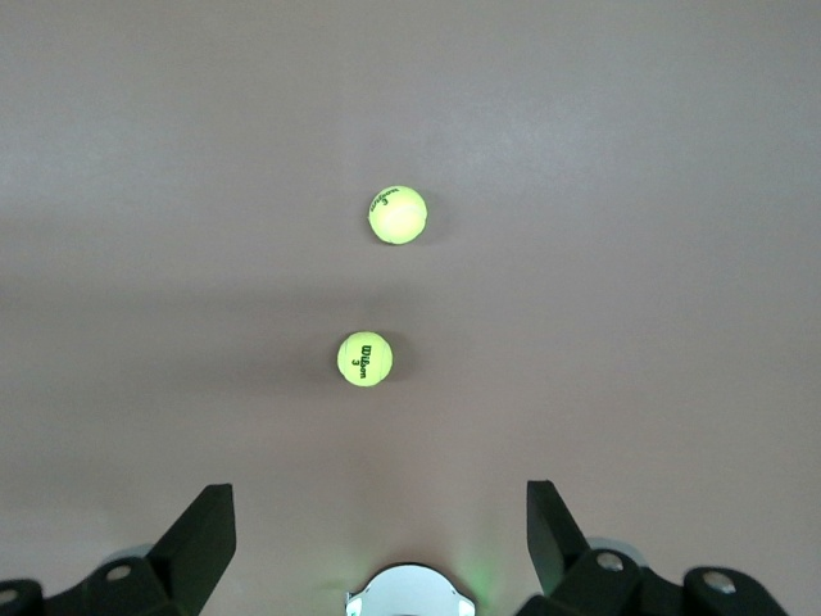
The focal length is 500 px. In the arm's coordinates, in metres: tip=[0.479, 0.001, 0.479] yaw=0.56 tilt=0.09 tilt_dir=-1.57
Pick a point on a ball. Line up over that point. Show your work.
Ball: pixel (398, 217)
Spot straight below the gripper: (418, 284)
Error right in the image ≈ -0.020 m
Error up in the image ≈ 0.086 m
Image right, in the arm's axes = (cos(yaw), sin(yaw)) = (cos(0.56), sin(0.56)) = (0.847, 0.531)
Image up, in the arm's axes = (-sin(yaw), cos(yaw)) = (-0.531, 0.847)
Move = error right × image right + error up × image up = -0.020 × (0.847, 0.531) + 0.086 × (-0.531, 0.847) = (-0.063, 0.062) m
New position = tip + move = (0.479, 0.001) + (-0.063, 0.062) = (0.416, 0.063) m
Length of the move = √((-0.063)² + 0.062²) = 0.088 m
Lined up before moving (within 0.02 m)? 0.088 ≥ 0.02, so no
